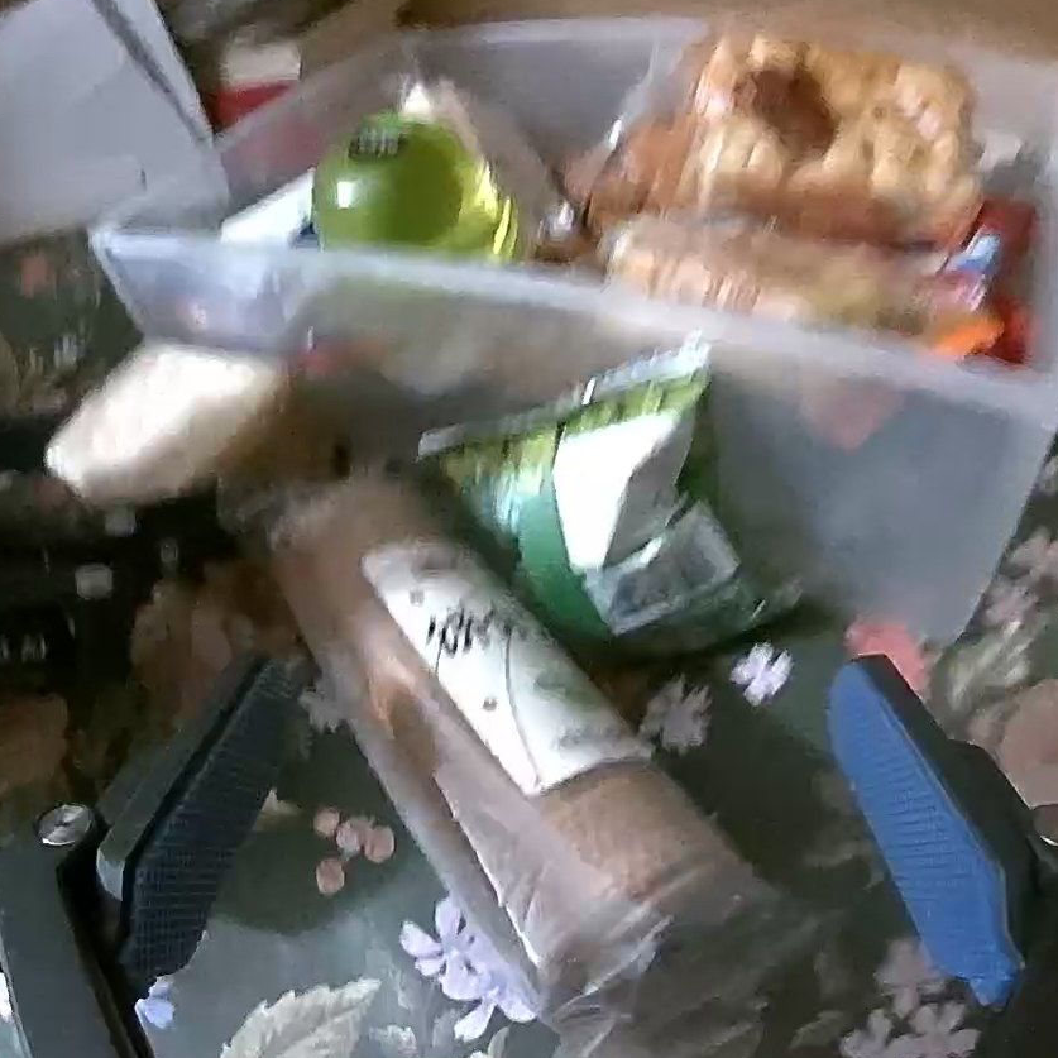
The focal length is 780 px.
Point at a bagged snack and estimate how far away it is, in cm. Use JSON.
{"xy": [808, 137], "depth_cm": 16.9}
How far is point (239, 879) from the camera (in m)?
0.134
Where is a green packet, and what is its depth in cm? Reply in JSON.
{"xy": [597, 486], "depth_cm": 12.7}
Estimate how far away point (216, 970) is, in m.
0.119
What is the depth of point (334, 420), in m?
0.209
